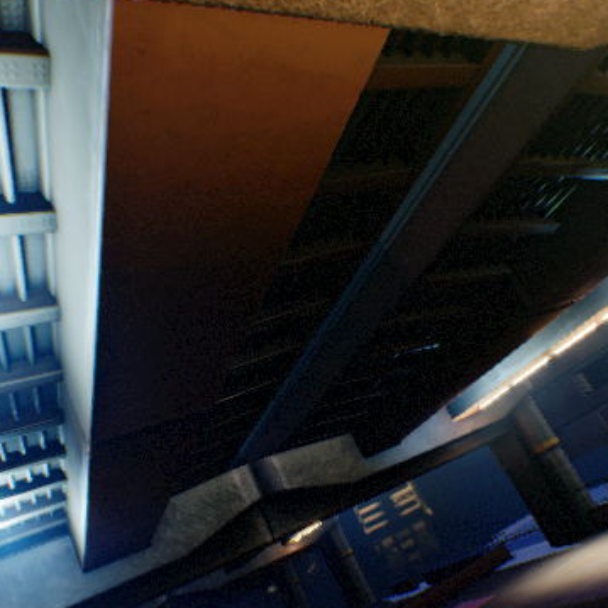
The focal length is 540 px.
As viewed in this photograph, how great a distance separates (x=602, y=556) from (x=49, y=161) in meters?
22.2

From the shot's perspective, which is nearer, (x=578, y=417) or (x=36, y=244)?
(x=36, y=244)

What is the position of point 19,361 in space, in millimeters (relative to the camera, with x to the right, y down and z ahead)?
(-4451, 980, 8672)

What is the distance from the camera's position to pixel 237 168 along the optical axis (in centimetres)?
499

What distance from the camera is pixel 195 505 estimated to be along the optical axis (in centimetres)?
1839

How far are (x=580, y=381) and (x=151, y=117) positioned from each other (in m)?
38.6

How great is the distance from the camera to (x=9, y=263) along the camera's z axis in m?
6.98

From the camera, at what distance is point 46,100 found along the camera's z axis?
5419 millimetres

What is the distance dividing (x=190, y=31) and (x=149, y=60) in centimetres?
32

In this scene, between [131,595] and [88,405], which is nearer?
[88,405]

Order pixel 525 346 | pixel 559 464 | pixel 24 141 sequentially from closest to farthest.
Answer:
pixel 24 141
pixel 525 346
pixel 559 464

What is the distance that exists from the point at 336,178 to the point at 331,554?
45.2 metres

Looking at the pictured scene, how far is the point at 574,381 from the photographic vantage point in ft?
119

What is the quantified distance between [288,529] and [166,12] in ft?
65.1

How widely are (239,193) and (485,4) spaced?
8.26 feet

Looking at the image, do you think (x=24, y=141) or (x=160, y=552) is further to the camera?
(x=160, y=552)

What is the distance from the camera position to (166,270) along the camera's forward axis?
5.69 m

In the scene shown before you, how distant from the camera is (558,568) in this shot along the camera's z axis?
817 inches

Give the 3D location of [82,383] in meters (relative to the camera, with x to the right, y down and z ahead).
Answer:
(-3.06, 1.16, 7.56)

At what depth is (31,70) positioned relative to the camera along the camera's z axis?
4.91 meters

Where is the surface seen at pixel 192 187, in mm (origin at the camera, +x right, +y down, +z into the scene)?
(-943, -941, 4925)

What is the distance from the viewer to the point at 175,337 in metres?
6.87

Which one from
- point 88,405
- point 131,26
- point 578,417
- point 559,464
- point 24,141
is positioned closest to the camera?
point 131,26
